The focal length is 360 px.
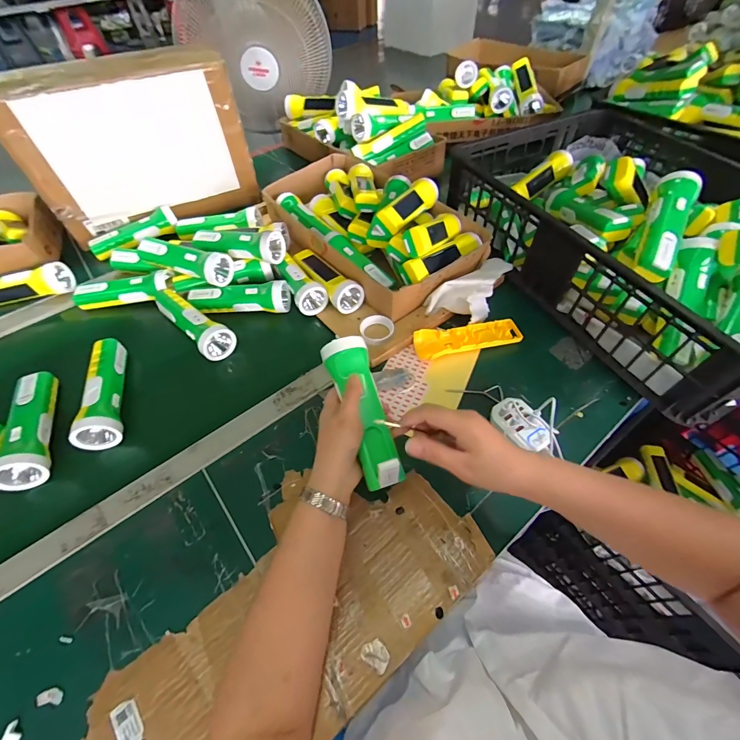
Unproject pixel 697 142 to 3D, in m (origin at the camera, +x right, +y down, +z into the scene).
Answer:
(0.642, -0.446, 0.698)

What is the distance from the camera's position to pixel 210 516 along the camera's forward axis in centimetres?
41.7

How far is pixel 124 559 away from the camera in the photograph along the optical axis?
0.391 m

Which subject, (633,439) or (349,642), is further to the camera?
(633,439)

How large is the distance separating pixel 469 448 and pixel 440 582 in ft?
0.541

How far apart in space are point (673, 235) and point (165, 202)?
892mm

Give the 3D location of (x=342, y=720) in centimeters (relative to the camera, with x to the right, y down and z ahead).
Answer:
(-2.4, 30.5, 31.0)

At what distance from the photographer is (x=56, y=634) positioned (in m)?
0.355

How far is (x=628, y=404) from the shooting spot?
1.610 feet

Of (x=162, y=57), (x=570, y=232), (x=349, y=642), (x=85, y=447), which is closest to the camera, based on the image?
(x=349, y=642)

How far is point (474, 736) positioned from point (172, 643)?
28.6 cm

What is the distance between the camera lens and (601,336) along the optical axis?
20.94 inches

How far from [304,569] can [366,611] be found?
3.84 inches

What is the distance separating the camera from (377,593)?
14.37 inches

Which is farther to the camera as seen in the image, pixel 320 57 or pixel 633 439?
pixel 320 57

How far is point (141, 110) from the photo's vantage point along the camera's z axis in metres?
0.633

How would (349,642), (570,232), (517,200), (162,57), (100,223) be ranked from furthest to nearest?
(100,223), (162,57), (517,200), (570,232), (349,642)

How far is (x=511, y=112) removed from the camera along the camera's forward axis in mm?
912

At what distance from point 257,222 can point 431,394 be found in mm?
503

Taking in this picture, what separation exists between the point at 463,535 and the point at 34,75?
0.986 metres

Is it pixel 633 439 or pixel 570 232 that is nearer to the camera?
pixel 570 232

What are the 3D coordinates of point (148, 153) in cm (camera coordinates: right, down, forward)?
(-42.5, -41.6, 68.4)

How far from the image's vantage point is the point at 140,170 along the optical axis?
0.697 m
